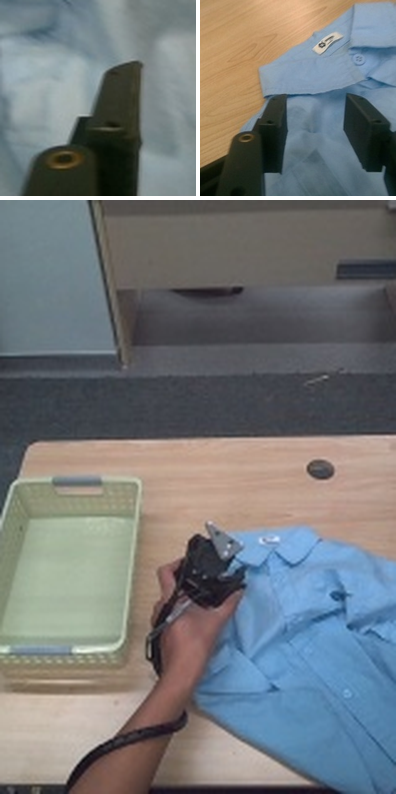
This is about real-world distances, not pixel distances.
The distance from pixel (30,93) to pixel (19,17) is 3.2 centimetres.
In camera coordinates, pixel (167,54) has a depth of 14.1 centimetres.
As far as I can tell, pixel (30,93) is 15.5 centimetres from the camera.
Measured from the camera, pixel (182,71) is 13.8 centimetres away.
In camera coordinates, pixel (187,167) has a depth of 13.1 centimetres.
